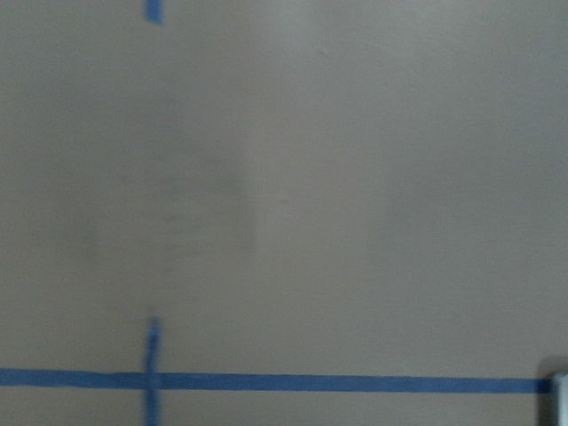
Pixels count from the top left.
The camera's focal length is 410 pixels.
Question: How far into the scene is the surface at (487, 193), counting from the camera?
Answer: 10.1 in

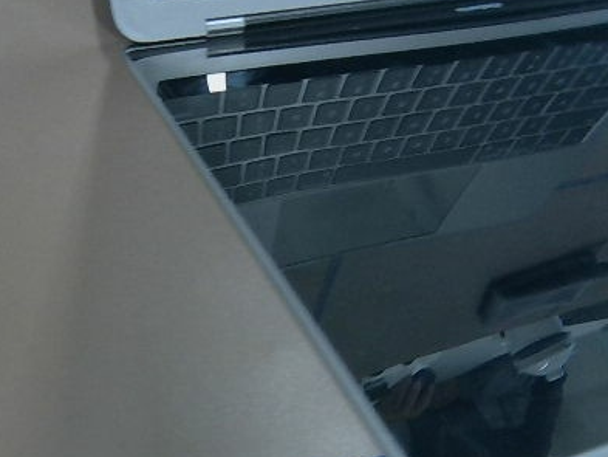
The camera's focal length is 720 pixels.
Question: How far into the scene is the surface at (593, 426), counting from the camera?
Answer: 4.7 in

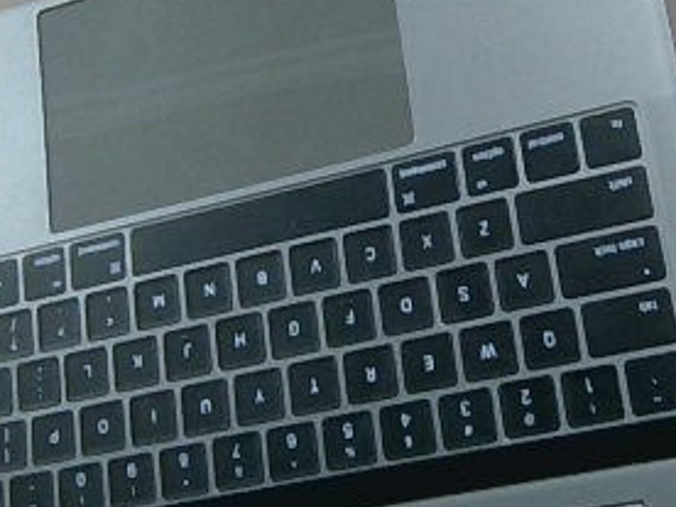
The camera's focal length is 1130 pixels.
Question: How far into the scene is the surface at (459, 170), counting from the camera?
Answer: 13.8 in

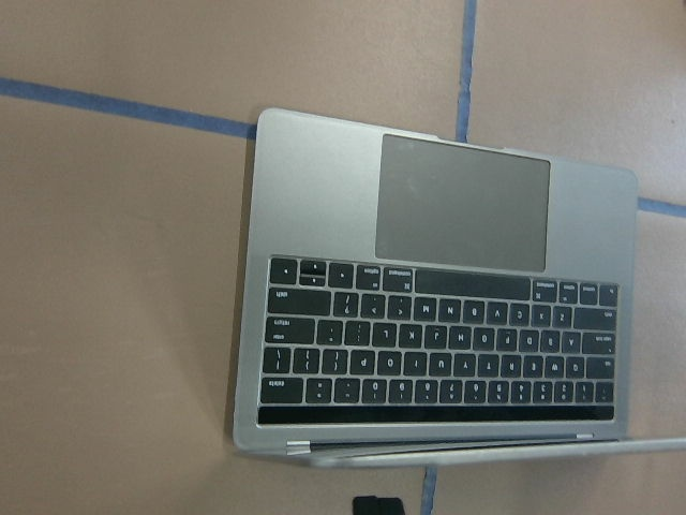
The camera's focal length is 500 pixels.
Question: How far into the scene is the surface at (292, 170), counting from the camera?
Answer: 12.6 in

